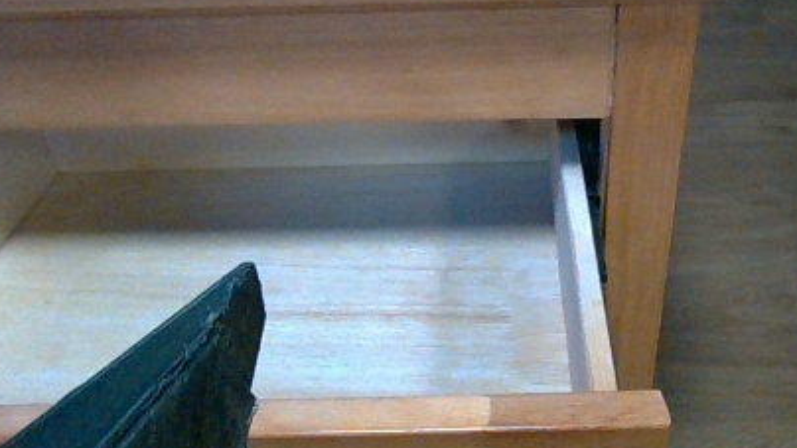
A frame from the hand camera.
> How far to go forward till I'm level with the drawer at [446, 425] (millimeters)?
82 millimeters or so.
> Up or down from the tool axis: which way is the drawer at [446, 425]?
You'd move down.
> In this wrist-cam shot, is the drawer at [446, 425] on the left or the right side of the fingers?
That's left.
